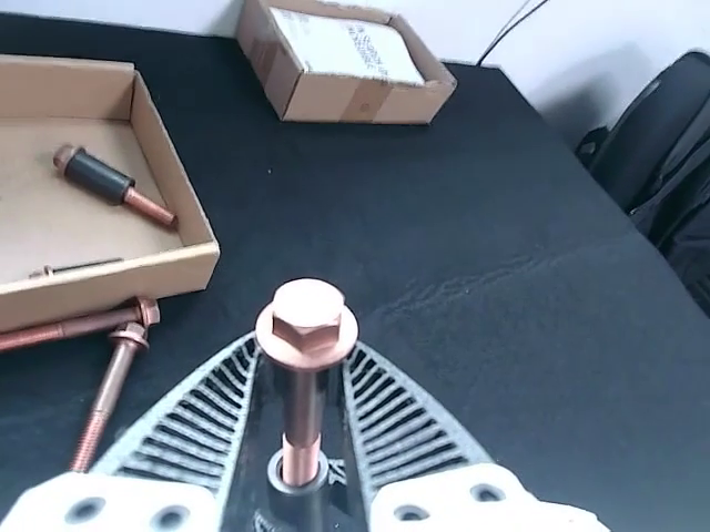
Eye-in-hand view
Quick one: depth of the copper bolt seen at (305, 325) in centimetres?
Roughly 10.5 centimeters

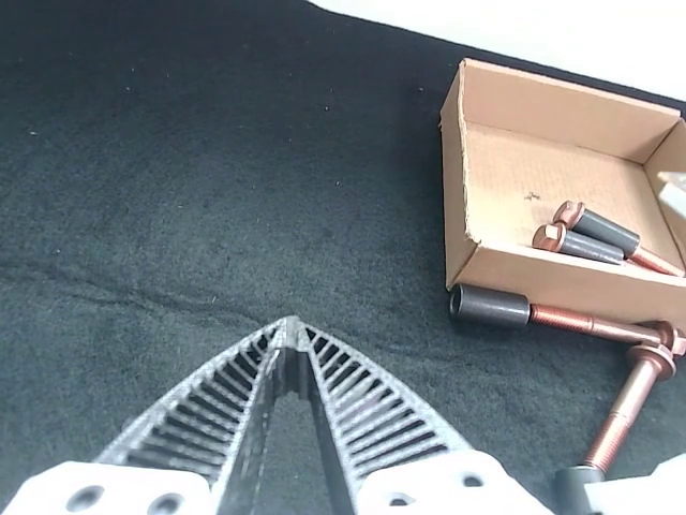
Quick one: depth of the spot at pixel (167, 285) in centimetres?
Roughly 20.6 centimeters

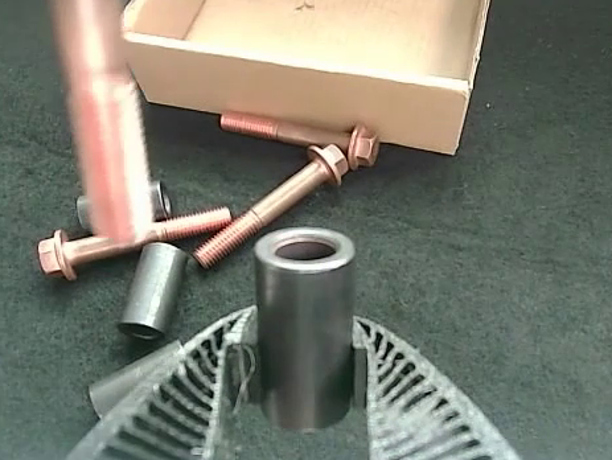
Quick one: depth of the spot at pixel (61, 397) in centimetres?
Roughly 22.1 centimeters

